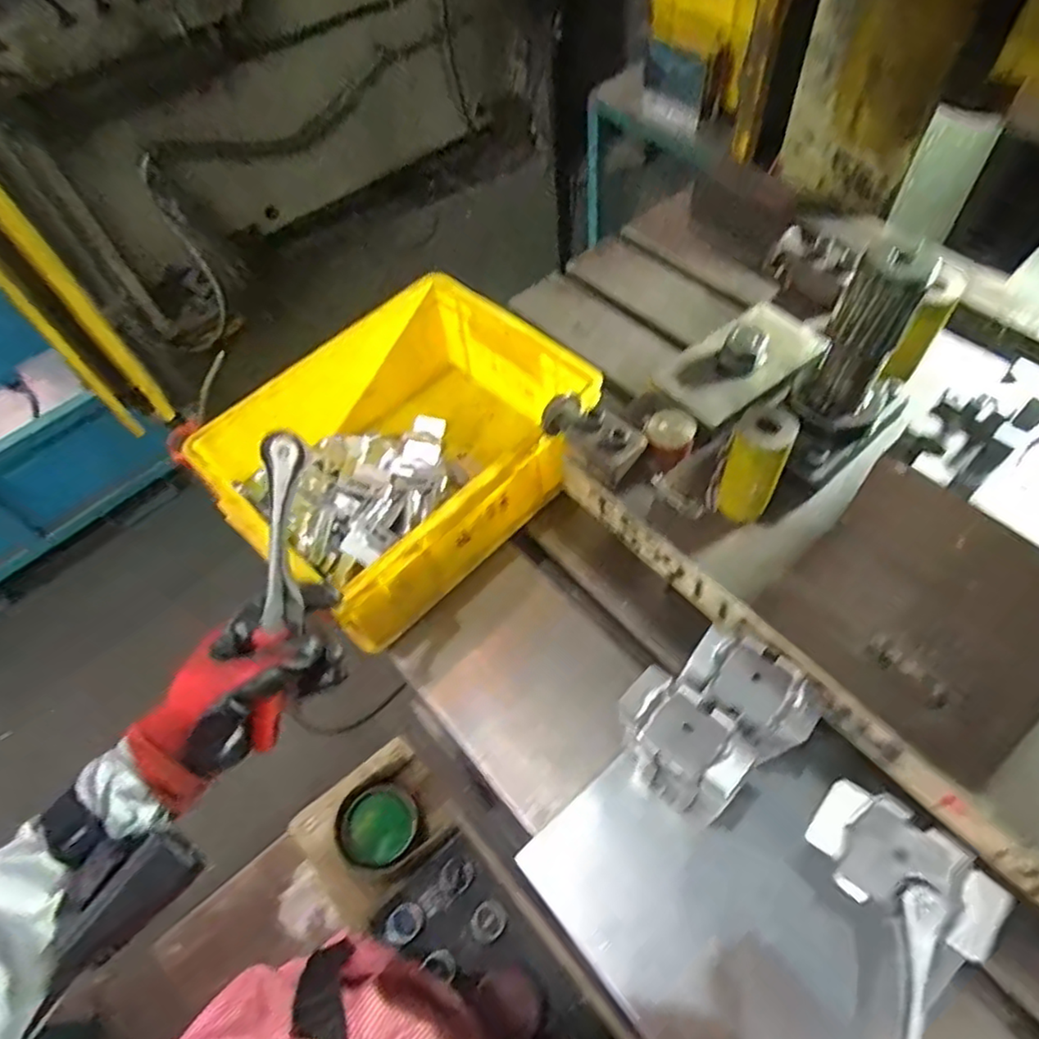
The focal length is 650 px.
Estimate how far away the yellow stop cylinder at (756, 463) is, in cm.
48.8
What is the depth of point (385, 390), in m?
0.60
